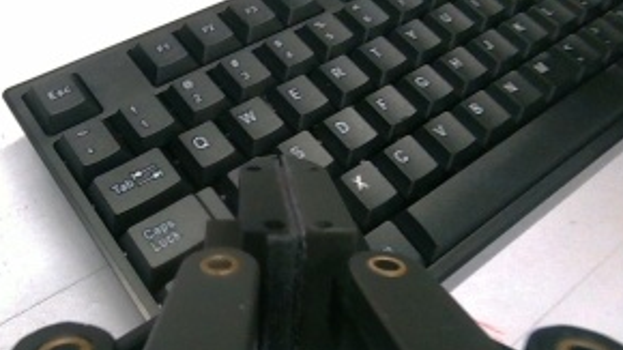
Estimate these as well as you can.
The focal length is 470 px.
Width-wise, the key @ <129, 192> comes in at 1.6 centimeters.
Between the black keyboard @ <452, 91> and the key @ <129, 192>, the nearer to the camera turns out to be the key.
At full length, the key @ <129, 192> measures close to 2.3 centimeters.
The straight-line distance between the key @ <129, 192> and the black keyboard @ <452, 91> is 11.5 centimeters.
